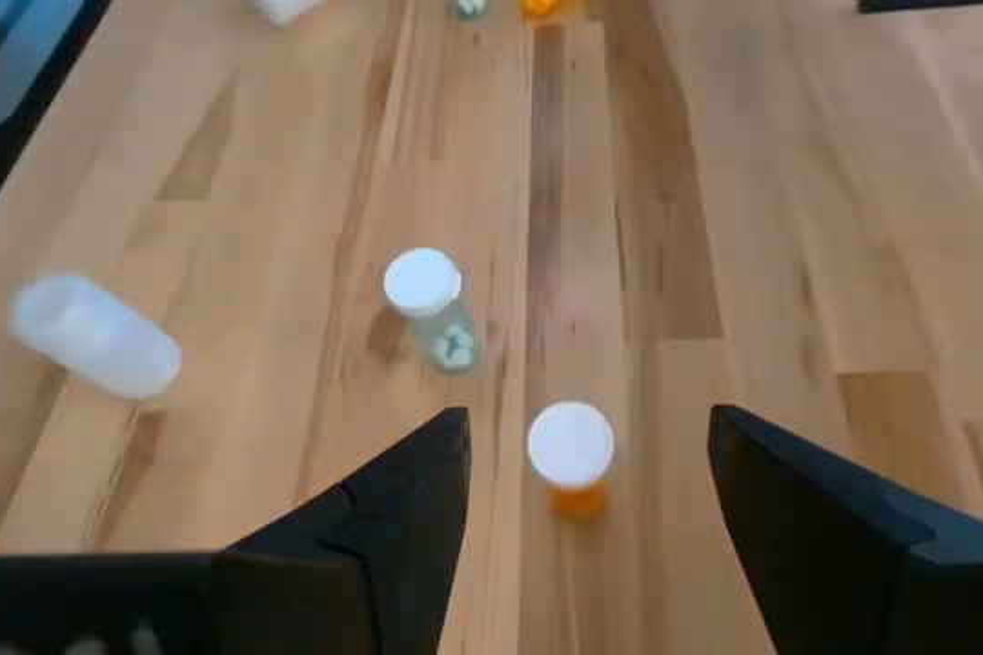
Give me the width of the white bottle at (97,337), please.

~0.033 m.

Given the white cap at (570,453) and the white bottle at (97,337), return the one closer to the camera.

The white cap.

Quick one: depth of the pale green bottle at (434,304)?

~0.209 m.

